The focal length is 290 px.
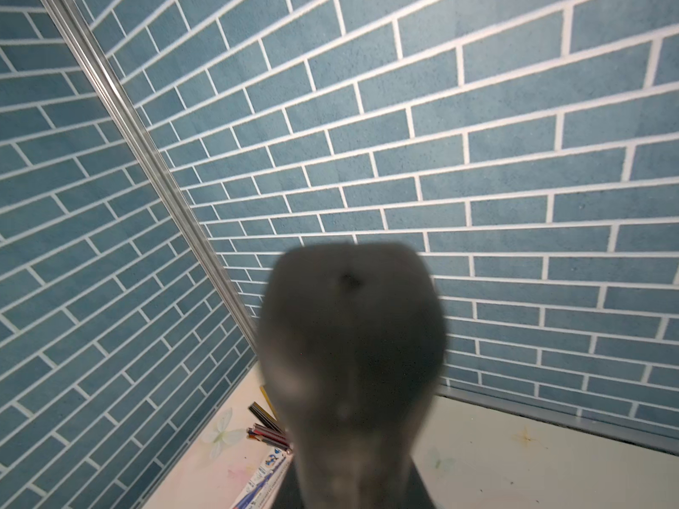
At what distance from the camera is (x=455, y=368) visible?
56.4cm

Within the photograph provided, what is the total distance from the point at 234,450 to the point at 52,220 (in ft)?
1.783

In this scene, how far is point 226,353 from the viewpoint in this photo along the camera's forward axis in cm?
81.4

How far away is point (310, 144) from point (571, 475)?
61.5cm

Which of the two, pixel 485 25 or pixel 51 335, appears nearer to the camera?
pixel 485 25

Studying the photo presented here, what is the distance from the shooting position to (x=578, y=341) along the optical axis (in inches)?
16.28

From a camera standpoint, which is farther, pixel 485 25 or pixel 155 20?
pixel 155 20

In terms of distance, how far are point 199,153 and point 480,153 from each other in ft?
1.712

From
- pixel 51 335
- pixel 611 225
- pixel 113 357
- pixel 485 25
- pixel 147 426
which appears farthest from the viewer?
pixel 147 426

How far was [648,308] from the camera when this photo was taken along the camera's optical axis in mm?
349

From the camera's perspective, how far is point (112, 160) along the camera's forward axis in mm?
602

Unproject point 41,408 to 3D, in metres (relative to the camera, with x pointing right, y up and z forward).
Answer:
(-0.520, -0.250, 0.500)

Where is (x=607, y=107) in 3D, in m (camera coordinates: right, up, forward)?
(0.263, 0.134, 0.280)

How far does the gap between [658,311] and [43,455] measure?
96.7cm

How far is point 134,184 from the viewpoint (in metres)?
0.636

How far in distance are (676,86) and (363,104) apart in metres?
0.302

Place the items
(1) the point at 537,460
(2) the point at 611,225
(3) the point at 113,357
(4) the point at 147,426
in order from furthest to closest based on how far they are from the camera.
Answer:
(4) the point at 147,426 → (3) the point at 113,357 → (1) the point at 537,460 → (2) the point at 611,225

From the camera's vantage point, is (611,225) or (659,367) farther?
(659,367)

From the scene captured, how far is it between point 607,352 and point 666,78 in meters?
0.331

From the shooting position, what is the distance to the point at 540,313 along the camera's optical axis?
420mm

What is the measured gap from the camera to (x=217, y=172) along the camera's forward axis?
59.5 centimetres

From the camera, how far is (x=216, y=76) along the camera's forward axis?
47.4cm

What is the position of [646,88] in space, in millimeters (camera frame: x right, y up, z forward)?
(282, 143, 262)
